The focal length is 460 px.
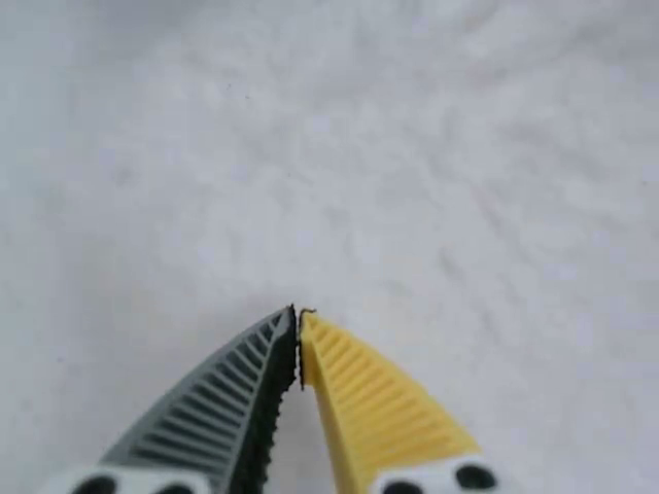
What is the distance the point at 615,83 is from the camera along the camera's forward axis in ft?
0.45

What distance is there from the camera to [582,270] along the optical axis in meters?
0.13

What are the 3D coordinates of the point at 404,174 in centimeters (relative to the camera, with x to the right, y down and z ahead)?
(2.4, -2.4, 15.3)

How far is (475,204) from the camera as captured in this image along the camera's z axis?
5.70 inches

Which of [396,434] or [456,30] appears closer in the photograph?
[396,434]

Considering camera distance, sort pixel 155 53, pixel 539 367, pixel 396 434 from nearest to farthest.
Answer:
pixel 396 434, pixel 539 367, pixel 155 53

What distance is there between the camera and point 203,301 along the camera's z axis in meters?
0.17

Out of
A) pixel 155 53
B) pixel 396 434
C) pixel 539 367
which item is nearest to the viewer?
pixel 396 434

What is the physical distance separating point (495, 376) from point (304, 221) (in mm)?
78

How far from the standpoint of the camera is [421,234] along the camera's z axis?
148 mm

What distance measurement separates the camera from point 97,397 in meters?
0.18

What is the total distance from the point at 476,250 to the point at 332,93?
74 mm

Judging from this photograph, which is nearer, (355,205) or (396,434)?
(396,434)

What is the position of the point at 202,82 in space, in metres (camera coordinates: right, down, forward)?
(-0.050, -0.065, 0.182)

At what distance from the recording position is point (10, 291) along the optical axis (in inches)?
7.81

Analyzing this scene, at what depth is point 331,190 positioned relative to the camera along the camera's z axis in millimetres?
159

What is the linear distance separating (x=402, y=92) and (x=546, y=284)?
0.08 metres

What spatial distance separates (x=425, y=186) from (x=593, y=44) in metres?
0.07

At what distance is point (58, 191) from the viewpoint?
19.7 cm

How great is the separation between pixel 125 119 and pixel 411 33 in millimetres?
119

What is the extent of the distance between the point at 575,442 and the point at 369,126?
0.11 meters

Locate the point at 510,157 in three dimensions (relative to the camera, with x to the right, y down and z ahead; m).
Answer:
(0.055, -0.028, 0.144)

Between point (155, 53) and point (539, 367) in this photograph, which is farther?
point (155, 53)
